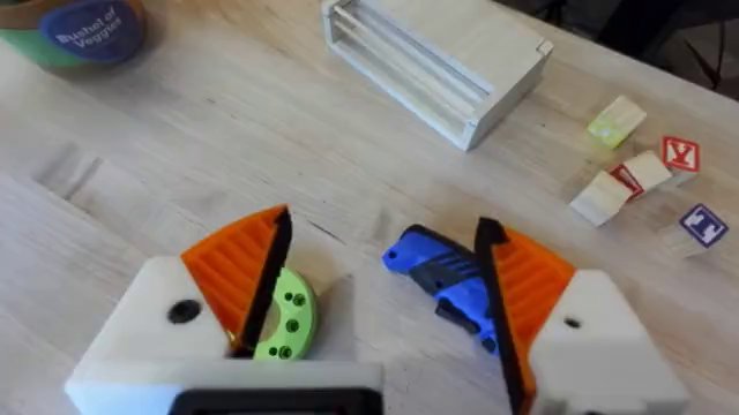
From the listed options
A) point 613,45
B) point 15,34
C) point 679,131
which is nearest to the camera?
point 15,34

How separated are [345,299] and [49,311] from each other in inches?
9.21

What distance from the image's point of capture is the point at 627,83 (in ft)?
1.374

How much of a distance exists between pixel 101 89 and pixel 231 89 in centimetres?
12.8

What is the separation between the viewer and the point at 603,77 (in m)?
0.421

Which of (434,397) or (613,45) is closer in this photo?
(434,397)

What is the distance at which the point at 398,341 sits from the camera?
325mm

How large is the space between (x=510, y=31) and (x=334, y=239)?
242mm

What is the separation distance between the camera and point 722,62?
1.407 metres

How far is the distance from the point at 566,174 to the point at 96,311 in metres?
0.410

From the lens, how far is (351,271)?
34.5cm

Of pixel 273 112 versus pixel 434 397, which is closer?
pixel 434 397

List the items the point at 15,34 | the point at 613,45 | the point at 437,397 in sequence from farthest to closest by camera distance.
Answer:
the point at 613,45
the point at 15,34
the point at 437,397

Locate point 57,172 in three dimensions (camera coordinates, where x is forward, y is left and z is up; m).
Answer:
(0.379, 0.285, 0.026)

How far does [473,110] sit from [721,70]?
152.3cm

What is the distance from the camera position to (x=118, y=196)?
37.0 centimetres

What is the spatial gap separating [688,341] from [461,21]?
1.057ft

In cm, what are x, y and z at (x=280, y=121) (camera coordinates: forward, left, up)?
(40.0, 9.0, 7.6)

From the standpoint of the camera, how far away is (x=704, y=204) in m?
0.370

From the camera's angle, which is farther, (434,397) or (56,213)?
(56,213)

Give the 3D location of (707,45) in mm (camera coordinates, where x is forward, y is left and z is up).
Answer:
(1396, -1101, 517)

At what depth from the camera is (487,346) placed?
0.991ft

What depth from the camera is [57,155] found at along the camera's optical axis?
1.266 ft
